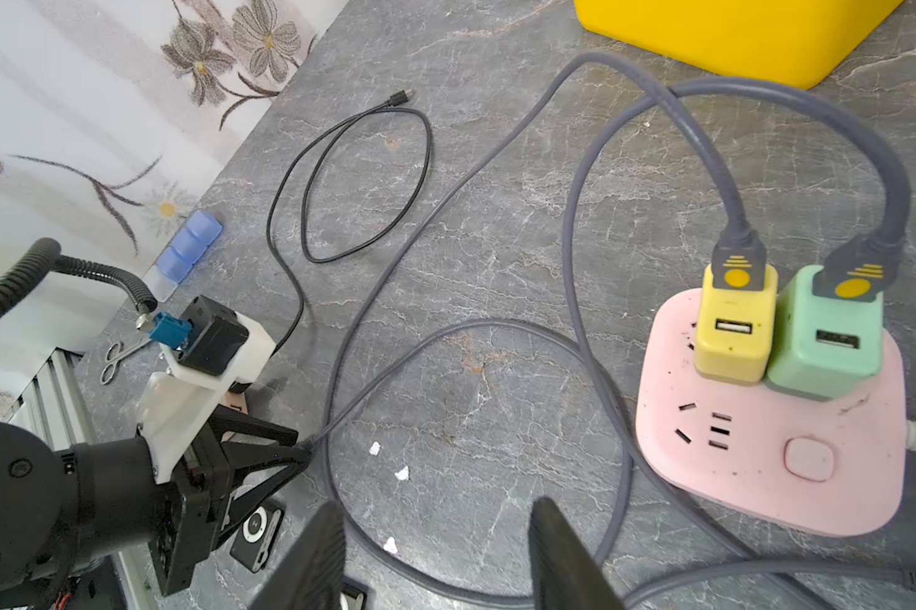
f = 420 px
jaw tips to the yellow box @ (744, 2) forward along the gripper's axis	0.236 m
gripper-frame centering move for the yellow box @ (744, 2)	0.187 m right, 0.120 m up
